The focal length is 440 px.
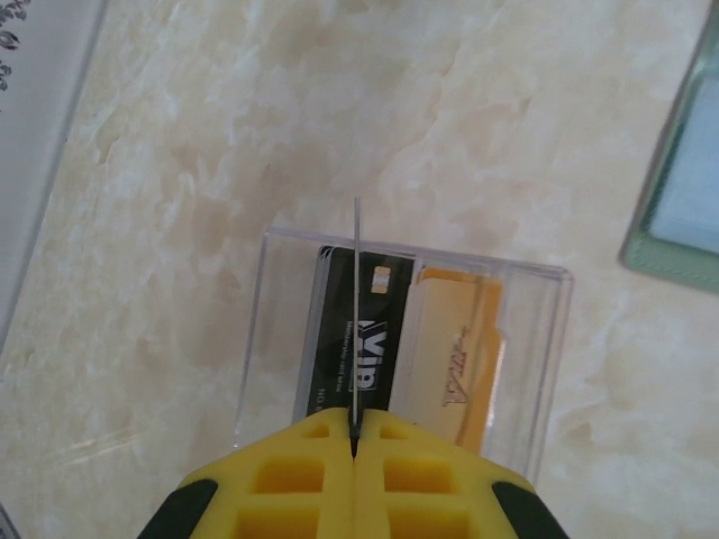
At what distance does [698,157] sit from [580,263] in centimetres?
5.5

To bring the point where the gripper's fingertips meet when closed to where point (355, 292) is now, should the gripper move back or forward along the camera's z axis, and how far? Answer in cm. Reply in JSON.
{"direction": "forward", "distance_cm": 7.5}

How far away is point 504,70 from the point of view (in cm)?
20.4

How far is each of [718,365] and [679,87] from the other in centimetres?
10.8

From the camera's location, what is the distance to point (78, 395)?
0.36 meters

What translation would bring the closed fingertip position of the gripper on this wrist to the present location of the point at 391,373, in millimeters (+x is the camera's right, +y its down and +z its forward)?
(17, 10, 100)

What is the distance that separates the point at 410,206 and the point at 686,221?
0.11 meters

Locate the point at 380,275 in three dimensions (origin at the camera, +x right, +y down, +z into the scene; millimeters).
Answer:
(12, 1, 182)

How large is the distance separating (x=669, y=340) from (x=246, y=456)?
171mm

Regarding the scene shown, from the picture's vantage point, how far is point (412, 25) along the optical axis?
227 mm

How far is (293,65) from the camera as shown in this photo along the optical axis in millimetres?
264

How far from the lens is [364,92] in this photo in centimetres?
24.0

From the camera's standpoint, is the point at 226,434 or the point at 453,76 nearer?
the point at 453,76

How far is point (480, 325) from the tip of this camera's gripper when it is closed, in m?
0.10

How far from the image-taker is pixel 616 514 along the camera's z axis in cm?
17.6

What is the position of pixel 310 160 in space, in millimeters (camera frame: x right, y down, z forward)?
(-24, -66, 256)

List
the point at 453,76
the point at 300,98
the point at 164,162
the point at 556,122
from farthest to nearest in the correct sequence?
the point at 164,162
the point at 300,98
the point at 453,76
the point at 556,122

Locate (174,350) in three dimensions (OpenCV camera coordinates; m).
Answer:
(-0.123, 0.054, 0.307)

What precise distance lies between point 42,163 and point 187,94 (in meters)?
0.20

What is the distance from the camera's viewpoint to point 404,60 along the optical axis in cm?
22.8

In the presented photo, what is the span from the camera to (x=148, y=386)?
31.9 centimetres

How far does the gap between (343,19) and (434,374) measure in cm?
20.2

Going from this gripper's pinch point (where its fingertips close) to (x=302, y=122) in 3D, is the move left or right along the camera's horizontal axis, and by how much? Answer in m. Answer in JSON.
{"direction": "left", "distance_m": 0.030}

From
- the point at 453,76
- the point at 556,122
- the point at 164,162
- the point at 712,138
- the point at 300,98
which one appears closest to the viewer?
the point at 712,138

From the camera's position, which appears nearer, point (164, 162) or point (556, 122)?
point (556, 122)

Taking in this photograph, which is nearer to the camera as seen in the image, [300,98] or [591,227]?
[591,227]

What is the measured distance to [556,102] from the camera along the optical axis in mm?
192
